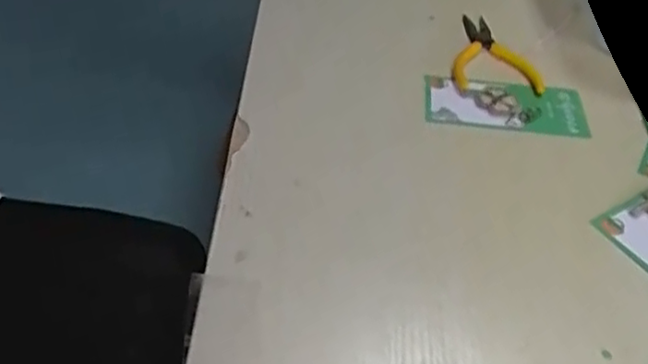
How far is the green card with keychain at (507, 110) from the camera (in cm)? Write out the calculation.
Edge pixels: (425, 99), (585, 113)
Real size parallel to the image plane ≈ 13.2 cm
Size in pixels = √((585 - 425)² + (113 - 99)²) = 161 px
Focal length ≈ 660 px
Distance from the camera = focal length · real size / size in pixels = 660 · 13.2 / 161 = 54.1 cm
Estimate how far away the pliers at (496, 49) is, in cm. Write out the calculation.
Edge pixels: (452, 77), (542, 77)
Real size parallel to the image plane ≈ 8.1 cm
Size in pixels = 542 - 452 = 90 px
Distance from the camera = focal length · real size / size in pixels = 660 · 8.1 / 90 = 59.4 cm
